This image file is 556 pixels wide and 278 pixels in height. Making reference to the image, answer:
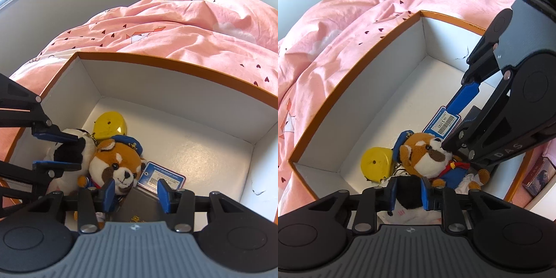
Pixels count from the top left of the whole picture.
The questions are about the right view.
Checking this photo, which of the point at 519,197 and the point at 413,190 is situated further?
the point at 519,197

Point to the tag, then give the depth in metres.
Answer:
(441,123), 0.245 metres

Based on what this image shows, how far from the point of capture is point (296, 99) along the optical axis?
0.929ft

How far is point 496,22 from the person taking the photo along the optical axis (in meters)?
0.11

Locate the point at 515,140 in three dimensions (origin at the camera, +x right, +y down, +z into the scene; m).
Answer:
(0.048, 0.000, 0.068)

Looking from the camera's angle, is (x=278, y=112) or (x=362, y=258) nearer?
(x=362, y=258)

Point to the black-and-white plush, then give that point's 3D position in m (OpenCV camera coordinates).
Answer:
(408, 194), at (-0.007, 0.051, 0.139)

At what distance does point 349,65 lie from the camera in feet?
0.90

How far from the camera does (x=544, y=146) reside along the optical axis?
19.8 centimetres

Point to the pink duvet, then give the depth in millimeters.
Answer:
(302,74), 326 millimeters

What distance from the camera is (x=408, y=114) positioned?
0.26m

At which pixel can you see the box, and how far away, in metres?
[360,63], 0.174 metres

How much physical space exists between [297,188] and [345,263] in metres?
0.24

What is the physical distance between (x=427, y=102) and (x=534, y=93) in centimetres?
21.2

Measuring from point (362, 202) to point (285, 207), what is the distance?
0.21m

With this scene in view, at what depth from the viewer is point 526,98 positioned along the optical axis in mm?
64

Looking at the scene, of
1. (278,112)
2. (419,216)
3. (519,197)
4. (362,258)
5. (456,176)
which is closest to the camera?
(362,258)

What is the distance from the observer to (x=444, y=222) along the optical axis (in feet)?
0.21

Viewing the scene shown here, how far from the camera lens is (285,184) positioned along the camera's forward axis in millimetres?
233

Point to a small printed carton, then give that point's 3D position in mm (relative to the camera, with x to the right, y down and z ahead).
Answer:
[538,175], at (186, 53, 187)

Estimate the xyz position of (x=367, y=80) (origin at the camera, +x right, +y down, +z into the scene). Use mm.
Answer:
(-68, -81, 201)

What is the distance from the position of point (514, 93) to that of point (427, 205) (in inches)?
3.49
